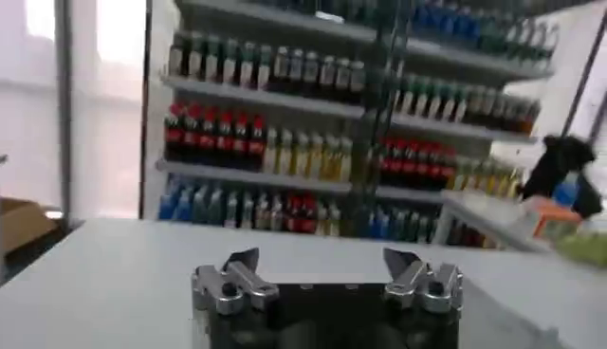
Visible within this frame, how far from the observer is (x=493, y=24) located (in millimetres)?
1506

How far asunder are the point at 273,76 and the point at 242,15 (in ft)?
0.954

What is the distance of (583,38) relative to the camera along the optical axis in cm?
212.3

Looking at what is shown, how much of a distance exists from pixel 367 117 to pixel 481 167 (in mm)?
714

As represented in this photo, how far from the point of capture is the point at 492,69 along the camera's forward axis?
63.07 inches

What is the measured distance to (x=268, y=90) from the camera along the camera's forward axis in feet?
4.588

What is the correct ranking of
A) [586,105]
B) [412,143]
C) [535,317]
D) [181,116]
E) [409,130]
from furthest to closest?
1. [586,105]
2. [409,130]
3. [412,143]
4. [181,116]
5. [535,317]

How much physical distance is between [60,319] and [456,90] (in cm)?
166.6

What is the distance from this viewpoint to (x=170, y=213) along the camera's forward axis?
4.621 feet

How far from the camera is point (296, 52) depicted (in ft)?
4.565

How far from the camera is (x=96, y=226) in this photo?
1.997 feet

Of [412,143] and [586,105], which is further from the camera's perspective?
[586,105]

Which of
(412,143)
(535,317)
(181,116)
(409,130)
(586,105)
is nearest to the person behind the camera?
(535,317)

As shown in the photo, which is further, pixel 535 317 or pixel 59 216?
pixel 59 216

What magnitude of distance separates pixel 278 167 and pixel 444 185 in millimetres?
878

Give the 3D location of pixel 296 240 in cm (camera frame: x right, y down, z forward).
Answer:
(-1.8, 13.7, 69.5)

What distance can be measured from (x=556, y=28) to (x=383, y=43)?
97.7cm

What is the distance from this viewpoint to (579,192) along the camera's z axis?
1366mm

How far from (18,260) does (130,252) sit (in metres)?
1.633

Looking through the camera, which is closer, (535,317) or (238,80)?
(535,317)

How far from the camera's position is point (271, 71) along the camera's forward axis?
1.378m

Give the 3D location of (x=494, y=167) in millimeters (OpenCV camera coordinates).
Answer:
(1006, -59, 1647)

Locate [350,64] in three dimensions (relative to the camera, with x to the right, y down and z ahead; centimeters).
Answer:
(21.2, -52.4, 144.2)
